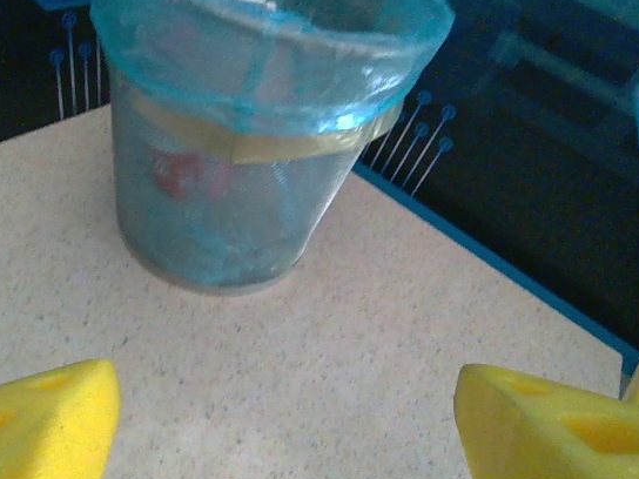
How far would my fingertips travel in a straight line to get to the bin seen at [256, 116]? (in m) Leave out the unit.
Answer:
0.209
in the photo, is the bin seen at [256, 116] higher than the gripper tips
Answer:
yes
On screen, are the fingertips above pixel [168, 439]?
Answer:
yes
